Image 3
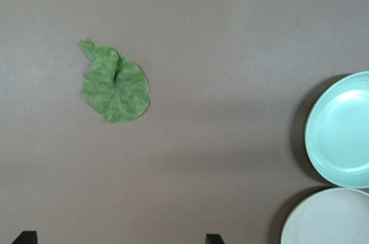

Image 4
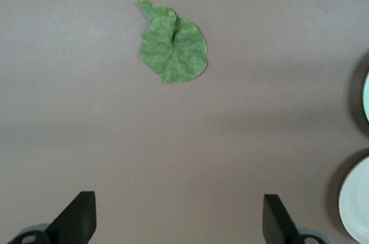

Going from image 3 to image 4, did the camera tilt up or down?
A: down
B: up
A
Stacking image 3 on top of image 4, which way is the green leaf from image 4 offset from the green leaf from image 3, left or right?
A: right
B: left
A
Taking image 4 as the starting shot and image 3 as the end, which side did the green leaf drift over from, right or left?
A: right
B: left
A
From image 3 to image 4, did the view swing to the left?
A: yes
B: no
A
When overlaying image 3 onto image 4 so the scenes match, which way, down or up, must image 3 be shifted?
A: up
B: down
A
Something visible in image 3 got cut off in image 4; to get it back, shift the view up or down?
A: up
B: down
A
